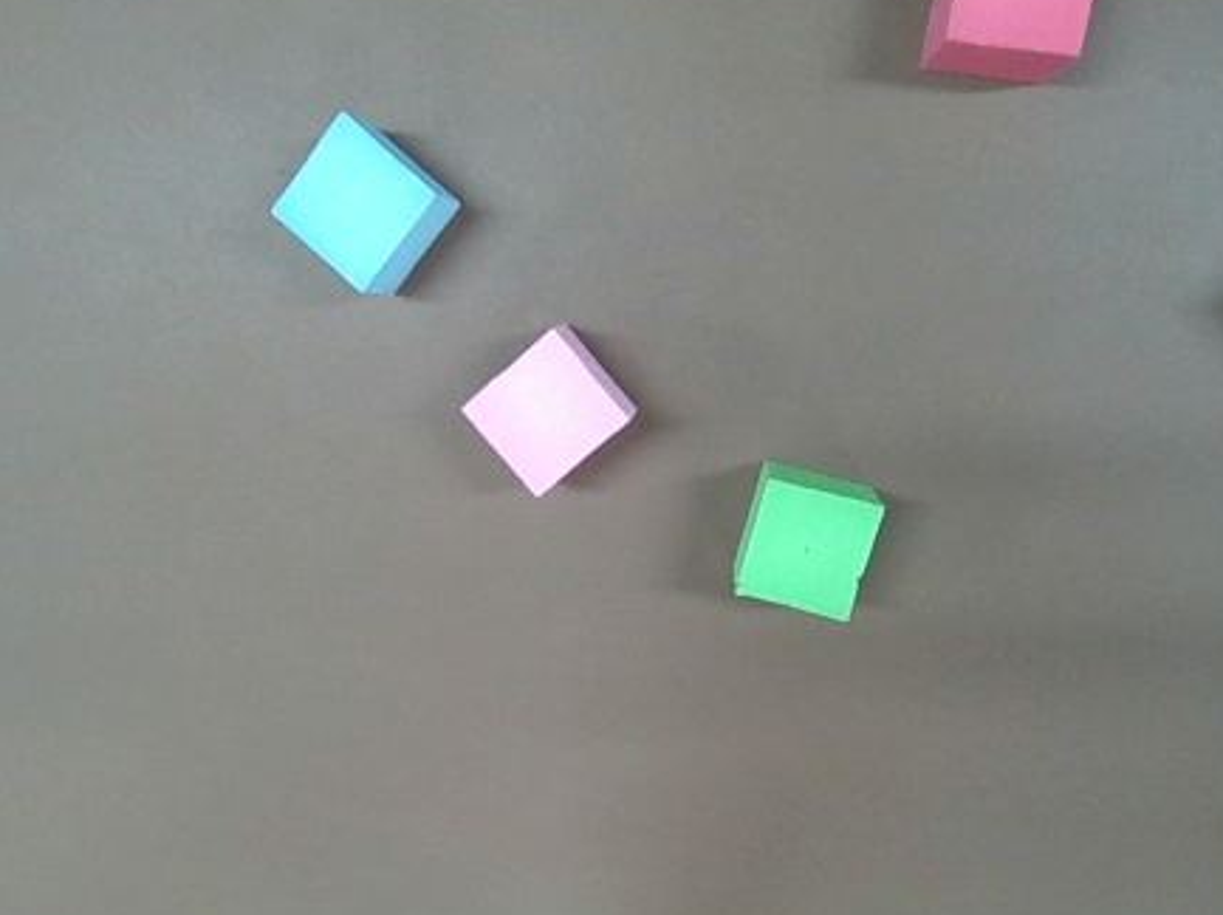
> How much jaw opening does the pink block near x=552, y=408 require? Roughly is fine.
approximately 66 mm
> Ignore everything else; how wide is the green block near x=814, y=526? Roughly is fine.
approximately 62 mm
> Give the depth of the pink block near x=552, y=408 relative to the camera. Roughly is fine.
approximately 543 mm
